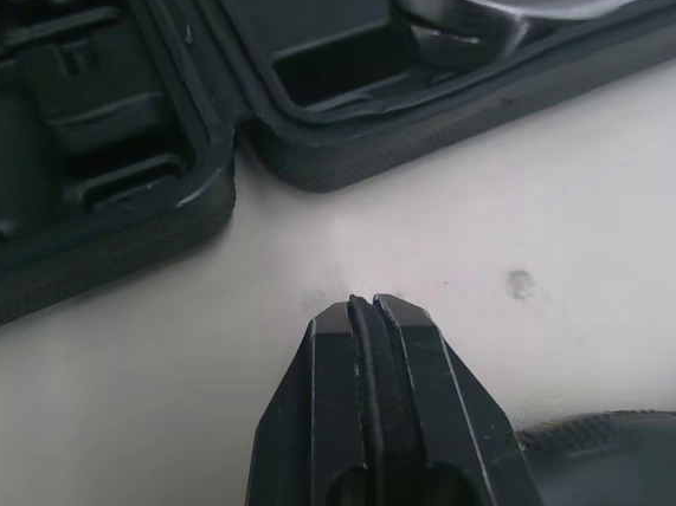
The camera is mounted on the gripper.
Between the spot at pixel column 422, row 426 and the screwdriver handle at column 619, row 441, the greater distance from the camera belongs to the screwdriver handle at column 619, row 441.
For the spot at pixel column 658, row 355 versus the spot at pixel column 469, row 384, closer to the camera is the spot at pixel column 469, row 384.
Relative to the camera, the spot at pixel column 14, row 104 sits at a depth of 12.3 centimetres.
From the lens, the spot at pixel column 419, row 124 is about 11.6 centimetres away.
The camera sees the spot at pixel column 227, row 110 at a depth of 11.2 centimetres.
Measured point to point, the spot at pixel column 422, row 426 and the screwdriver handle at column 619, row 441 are 5.7 centimetres apart.
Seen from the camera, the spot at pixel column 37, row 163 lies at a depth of 11.5 centimetres.
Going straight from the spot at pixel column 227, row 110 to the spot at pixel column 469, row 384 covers 8.3 centimetres.
